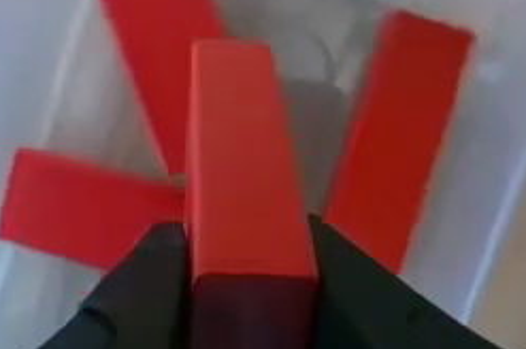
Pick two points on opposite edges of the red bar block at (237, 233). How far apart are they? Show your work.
Actual span ≈ 1.5 cm
Edges: (189, 233), (309, 234)
Apparent span = √((309 − 189)² + (234 − 233)²) = 120 px
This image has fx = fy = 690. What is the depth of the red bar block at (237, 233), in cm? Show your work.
Distance from the camera = focal length × actual span ÷ apparent span = 690 × 1.5 ÷ 120 = 8.6 cm
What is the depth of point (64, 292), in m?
0.226
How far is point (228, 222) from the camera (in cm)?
8.7
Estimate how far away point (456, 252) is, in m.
0.211
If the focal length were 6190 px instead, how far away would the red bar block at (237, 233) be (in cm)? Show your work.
Distance from the camera = focal length × actual span ÷ apparent span = 6190 × 1.5 ÷ 120 = 77.4 cm
